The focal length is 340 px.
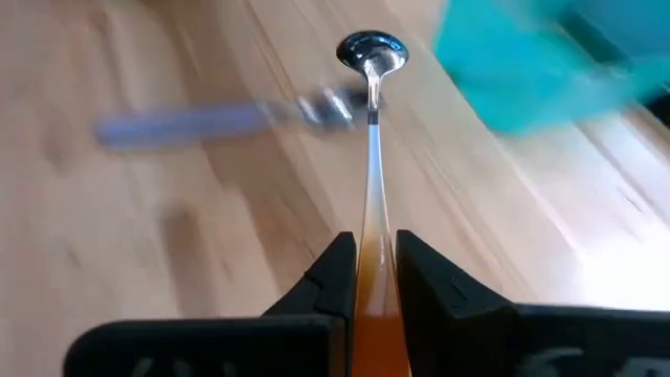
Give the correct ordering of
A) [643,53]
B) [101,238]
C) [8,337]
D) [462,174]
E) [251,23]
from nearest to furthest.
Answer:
1. [8,337]
2. [101,238]
3. [462,174]
4. [251,23]
5. [643,53]

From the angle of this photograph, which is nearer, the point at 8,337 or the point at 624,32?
the point at 8,337

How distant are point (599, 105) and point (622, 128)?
1.67 inches

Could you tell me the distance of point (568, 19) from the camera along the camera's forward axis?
0.335 m

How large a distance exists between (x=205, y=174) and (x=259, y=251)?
5.3cm

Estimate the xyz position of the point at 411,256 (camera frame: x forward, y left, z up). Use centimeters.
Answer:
(8.5, -1.8, -1.7)

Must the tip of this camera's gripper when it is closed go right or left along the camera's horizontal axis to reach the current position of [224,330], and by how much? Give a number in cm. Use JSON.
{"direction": "left", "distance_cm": 2.2}

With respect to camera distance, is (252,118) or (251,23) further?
(251,23)

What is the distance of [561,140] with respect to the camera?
0.848 ft

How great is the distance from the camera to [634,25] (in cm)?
29.0

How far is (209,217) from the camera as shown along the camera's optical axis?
0.173 metres

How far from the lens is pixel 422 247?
92 millimetres

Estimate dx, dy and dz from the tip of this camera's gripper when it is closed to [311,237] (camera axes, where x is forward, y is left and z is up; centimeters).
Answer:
(7.0, 2.6, -0.7)

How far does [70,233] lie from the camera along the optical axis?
0.156 metres

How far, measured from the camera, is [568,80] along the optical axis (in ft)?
0.658

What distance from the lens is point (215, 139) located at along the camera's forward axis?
0.197m

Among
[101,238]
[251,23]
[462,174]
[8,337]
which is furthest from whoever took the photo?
[251,23]

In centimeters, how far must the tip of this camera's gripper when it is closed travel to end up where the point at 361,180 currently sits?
9.6

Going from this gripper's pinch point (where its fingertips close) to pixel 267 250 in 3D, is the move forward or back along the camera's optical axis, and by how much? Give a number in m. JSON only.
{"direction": "forward", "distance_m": 0.061}

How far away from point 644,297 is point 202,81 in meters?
0.302

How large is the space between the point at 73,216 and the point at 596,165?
0.333m

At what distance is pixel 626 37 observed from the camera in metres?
0.298

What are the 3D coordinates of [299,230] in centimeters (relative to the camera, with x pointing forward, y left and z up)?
(17.9, 2.2, -2.2)

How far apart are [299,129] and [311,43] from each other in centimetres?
8.5

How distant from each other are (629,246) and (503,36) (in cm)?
16.0

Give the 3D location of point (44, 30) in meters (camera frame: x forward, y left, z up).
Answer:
(0.211, 0.187, 0.099)
